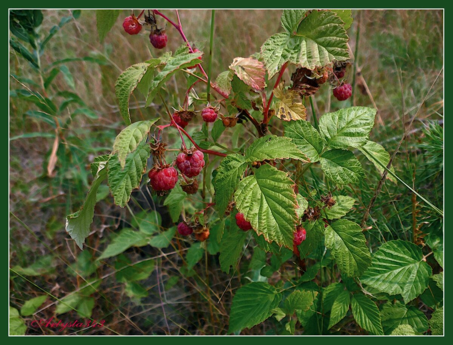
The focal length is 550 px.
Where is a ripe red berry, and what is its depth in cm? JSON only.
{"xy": [190, 163], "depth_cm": 31.4}
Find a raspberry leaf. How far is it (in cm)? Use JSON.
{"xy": [85, 211], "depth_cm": 32.5}
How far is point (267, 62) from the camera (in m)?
0.32
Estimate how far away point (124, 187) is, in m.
0.30
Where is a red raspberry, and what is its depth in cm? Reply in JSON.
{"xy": [163, 178], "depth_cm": 30.9}
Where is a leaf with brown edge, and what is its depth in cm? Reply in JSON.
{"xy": [288, 105], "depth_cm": 34.0}
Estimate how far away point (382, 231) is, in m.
0.44
